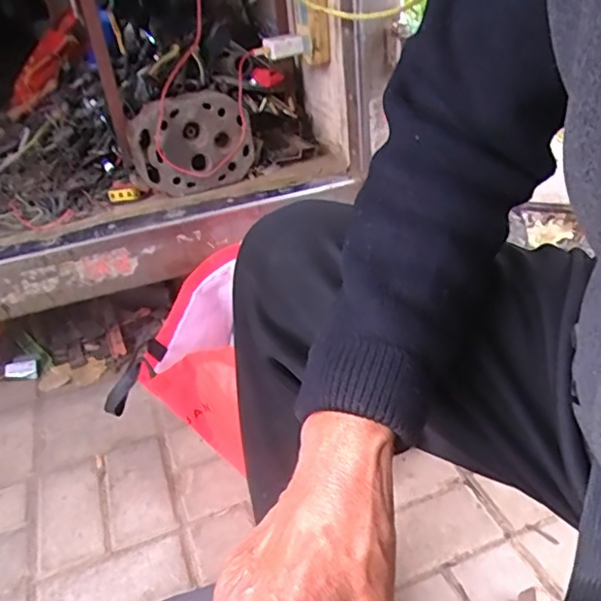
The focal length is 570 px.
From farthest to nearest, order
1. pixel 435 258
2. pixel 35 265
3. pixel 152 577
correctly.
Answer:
1. pixel 35 265
2. pixel 152 577
3. pixel 435 258

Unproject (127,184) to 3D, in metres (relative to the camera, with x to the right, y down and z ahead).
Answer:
(-0.323, -0.216, 1.063)

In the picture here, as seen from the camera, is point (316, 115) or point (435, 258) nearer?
point (435, 258)

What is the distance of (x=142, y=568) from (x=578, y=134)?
0.76 meters

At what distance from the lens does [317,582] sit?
0.25 m

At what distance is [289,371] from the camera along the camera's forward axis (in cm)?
42.4

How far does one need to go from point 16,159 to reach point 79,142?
135mm

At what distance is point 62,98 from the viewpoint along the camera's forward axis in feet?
5.12

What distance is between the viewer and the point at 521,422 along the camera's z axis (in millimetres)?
372

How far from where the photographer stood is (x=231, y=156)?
1.05m

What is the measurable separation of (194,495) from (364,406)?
2.115 ft

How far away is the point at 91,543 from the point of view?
805 millimetres

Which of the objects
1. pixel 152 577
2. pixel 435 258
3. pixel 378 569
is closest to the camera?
pixel 378 569

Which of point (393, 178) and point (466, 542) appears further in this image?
point (466, 542)

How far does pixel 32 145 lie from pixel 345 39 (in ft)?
2.39

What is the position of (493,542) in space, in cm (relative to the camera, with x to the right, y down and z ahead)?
(25.9, 32.4, 76.2)

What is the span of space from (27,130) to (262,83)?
0.62m

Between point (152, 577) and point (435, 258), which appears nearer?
point (435, 258)

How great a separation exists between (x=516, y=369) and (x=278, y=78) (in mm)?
928

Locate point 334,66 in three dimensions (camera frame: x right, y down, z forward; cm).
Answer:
(6.2, -42.0, 102.0)

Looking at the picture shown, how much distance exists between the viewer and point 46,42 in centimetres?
171.6

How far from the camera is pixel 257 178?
1.09 m

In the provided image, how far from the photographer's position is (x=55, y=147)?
4.050ft
